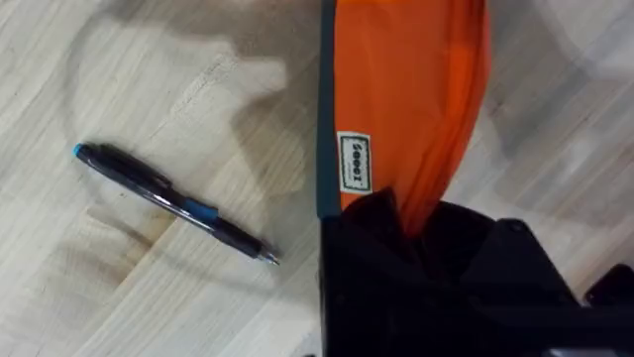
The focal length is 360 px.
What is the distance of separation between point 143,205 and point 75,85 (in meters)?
0.081

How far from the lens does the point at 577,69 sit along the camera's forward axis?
0.862 ft

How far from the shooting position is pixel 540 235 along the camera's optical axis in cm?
29.9

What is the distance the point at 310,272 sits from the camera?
27.1cm

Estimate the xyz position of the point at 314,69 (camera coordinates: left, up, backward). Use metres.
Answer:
(0.000, 0.072, -0.230)

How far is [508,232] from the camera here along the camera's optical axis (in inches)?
5.27

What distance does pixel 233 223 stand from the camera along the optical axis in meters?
0.250

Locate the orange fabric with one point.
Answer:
(406, 99)

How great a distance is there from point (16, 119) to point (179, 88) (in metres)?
0.094

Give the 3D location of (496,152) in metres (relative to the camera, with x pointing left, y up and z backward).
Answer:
(-0.137, 0.023, -0.270)

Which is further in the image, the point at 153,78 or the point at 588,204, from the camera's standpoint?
the point at 588,204

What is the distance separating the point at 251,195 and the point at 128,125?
3.43 inches

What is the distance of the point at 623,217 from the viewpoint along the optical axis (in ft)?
1.015

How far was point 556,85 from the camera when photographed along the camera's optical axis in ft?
0.864

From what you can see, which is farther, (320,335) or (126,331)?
(320,335)

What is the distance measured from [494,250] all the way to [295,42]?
0.166m

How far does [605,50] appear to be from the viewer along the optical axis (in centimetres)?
26.2
